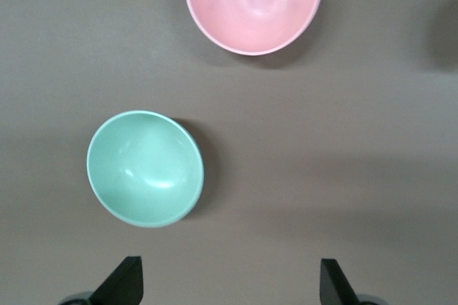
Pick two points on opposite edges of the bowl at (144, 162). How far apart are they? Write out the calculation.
Physical span ≈ 13.7 cm
Edge pixels: (145, 111), (145, 226)
Apparent span = 226 − 111 = 115 px
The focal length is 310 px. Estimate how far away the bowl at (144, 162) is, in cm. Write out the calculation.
Depth = focal length × physical span / apparent span = 310 × 13.7 / 115 = 36.9 cm
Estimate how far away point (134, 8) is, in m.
0.362
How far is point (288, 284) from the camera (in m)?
0.421
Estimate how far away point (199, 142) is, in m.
0.390
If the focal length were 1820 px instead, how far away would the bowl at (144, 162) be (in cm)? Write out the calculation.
Depth = focal length × physical span / apparent span = 1820 × 13.7 / 115 = 216.8 cm
